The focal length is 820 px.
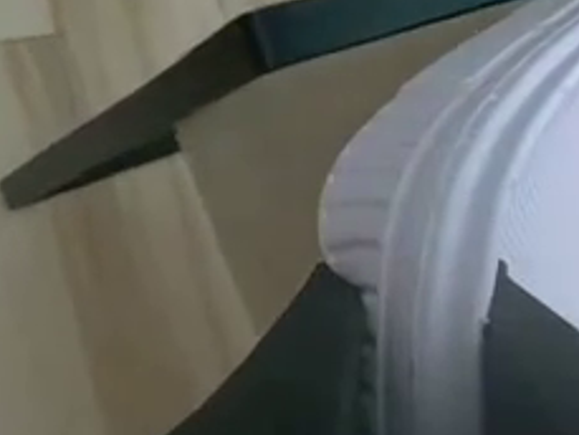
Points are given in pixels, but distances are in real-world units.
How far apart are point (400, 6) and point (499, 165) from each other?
0.258ft

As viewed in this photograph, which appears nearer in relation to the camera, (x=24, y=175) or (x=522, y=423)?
(x=522, y=423)

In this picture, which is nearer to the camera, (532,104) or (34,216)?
(532,104)

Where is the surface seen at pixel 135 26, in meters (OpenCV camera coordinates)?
(-0.060, -0.076, 0.325)

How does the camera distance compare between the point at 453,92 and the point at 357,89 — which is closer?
the point at 453,92

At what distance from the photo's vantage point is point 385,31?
0.524ft

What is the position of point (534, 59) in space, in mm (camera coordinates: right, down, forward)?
(31, -20, 102)

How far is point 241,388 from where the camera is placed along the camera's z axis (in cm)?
7.3

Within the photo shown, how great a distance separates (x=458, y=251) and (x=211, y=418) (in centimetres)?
3.4

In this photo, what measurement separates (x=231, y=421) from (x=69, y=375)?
240mm

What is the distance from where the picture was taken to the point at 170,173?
1.057 feet

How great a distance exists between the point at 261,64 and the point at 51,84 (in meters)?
0.177

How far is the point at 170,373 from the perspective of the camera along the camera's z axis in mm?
311

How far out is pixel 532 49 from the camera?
0.342ft

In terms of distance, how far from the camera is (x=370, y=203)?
0.093 m

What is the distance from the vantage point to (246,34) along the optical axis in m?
0.150

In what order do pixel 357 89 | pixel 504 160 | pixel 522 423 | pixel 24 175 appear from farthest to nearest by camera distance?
pixel 24 175 → pixel 357 89 → pixel 504 160 → pixel 522 423

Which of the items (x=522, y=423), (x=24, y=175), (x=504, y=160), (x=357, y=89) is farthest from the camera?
(x=24, y=175)

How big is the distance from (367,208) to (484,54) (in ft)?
0.096

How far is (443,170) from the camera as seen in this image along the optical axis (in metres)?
0.091

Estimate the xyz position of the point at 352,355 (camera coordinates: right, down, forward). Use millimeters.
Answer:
(6, 13, 80)

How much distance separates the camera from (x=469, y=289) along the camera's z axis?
0.288ft

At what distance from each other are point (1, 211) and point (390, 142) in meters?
0.222
